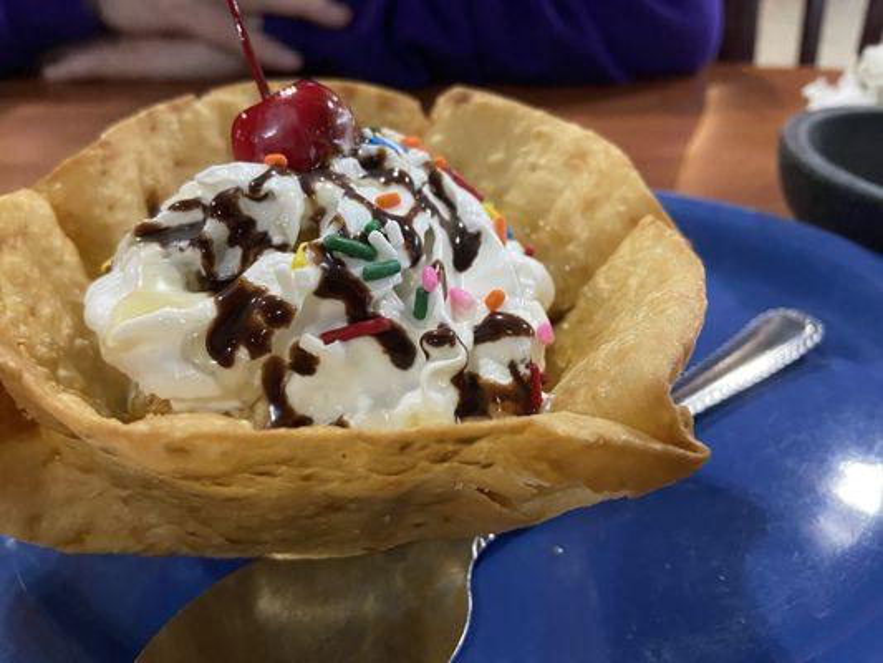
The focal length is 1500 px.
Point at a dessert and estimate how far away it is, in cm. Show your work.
Position in the image: (327, 294)
Edges: (91, 287), (552, 297)
Span in the image = √((552 - 91)² + (297 - 287)²) = 461 px
Actual span ≈ 7.8 cm
Depth = focal length · actual span / span in the image = 1500 · 7.8 / 461 = 25.4 cm
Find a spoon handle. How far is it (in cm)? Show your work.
Position in the image: (749, 358)
Edges: (676, 401), (815, 319)
Span in the image = √((815 - 676)² + (401 - 319)²) = 161 px
Actual span ≈ 3.2 cm
Depth = focal length · actual span / span in the image = 1500 · 3.2 / 161 = 29.8 cm
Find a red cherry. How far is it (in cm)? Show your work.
Position in the image: (295, 126)
Edges: (231, 135), (355, 120)
Span in the image = √((355 - 231)² + (135 - 120)²) = 125 px
Actual span ≈ 2.2 cm
Depth = focal length · actual span / span in the image = 1500 · 2.2 / 125 = 26.4 cm
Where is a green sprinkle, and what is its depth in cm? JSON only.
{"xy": [350, 247], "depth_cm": 24.9}
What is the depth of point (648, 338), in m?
0.24
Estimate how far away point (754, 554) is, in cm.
25.6
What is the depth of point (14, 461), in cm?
24.1
